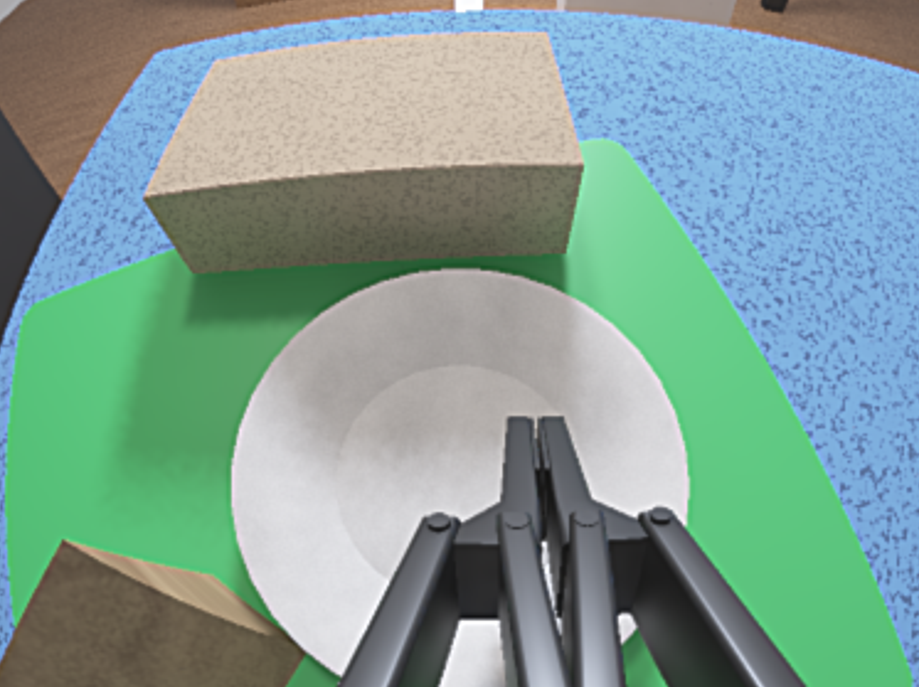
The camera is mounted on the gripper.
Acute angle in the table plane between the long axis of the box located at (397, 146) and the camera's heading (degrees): 88
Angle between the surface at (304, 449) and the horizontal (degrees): 27
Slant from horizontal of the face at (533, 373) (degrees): 26
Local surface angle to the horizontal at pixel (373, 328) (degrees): 27
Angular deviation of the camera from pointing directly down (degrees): 28
